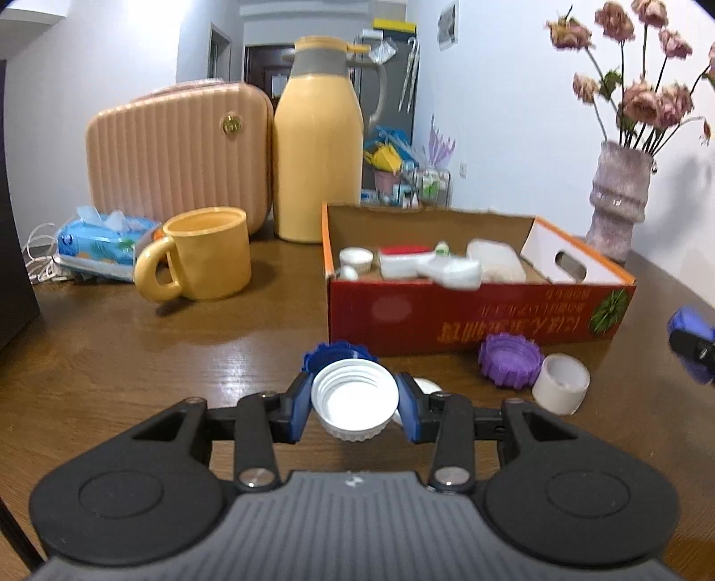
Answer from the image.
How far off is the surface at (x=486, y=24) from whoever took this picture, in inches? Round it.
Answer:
48 inches
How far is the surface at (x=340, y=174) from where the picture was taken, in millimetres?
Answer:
463 millimetres
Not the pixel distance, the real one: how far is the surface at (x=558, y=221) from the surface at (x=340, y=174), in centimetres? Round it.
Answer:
95 centimetres
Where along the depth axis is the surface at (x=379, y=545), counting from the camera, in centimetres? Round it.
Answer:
4 centimetres
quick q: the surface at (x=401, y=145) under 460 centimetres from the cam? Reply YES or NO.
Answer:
YES
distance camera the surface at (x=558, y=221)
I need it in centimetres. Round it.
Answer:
102 centimetres
